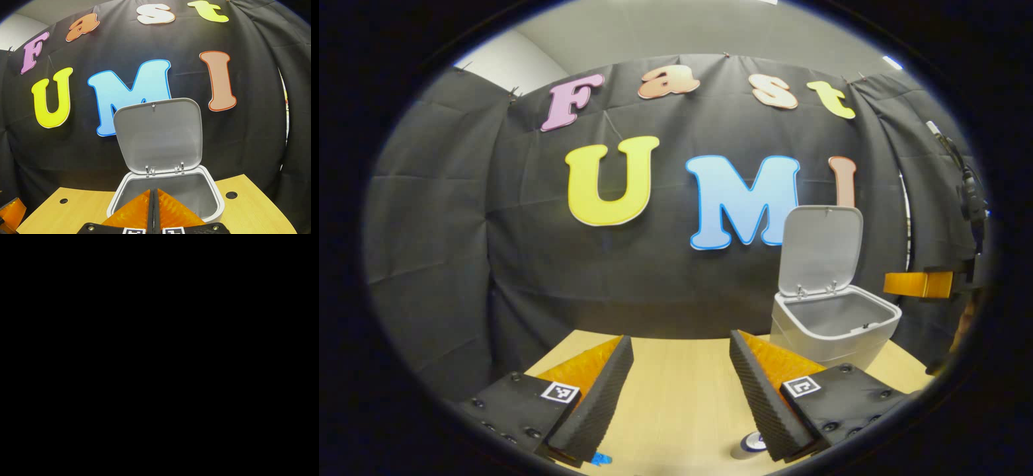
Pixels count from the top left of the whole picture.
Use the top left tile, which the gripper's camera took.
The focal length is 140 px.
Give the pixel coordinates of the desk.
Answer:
(254,227)

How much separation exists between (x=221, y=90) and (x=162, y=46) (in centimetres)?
32.8

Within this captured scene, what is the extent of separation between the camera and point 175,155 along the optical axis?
1.001 ft

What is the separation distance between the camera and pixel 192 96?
0.535 meters

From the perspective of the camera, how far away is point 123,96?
52.6 centimetres

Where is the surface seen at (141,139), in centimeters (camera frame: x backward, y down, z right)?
(-30.2, 5.8, -3.0)

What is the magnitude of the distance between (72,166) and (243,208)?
81.6cm

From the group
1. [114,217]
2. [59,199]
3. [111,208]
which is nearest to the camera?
[114,217]

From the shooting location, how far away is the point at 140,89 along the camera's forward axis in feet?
1.715

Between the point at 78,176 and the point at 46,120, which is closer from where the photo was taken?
the point at 46,120

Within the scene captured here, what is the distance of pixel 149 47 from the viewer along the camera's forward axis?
1.705ft

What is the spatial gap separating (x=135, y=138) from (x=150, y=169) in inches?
4.02

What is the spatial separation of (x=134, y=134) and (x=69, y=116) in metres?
0.428

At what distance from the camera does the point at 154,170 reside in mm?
316

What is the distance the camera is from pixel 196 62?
52.1cm

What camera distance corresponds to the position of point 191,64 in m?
0.522

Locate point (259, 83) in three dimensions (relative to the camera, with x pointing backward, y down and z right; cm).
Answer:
(-49.4, -19.8, 49.1)

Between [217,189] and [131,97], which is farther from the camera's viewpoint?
[131,97]
